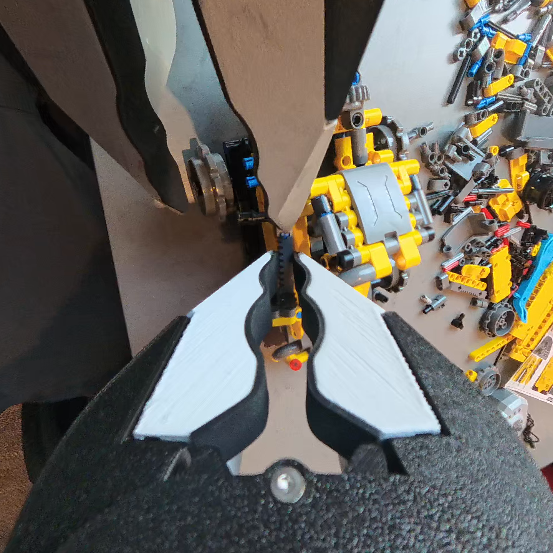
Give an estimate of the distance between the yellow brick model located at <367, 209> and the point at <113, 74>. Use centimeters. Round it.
10
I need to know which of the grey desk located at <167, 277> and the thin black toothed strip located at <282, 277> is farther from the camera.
grey desk
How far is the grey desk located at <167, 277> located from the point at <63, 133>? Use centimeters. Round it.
22
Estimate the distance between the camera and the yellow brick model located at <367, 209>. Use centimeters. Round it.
13
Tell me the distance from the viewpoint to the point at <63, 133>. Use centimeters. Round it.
30
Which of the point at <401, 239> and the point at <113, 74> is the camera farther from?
point at <401, 239>
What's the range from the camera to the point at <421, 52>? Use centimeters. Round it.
21
